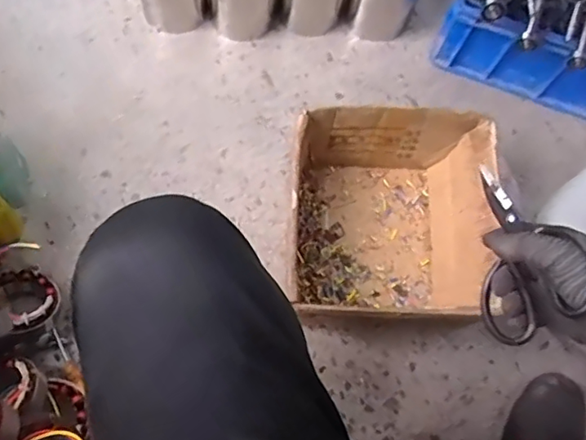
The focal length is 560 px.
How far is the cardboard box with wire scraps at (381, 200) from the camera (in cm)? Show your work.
Edges: (290, 222), (495, 220)
Actual size ≈ 31.0 cm
Size in pixels = √((495 - 290)² + (222 - 220)²) = 205 px
Depth = focal length · actual size / size in pixels = 560 · 31.0 / 205 = 84.7 cm
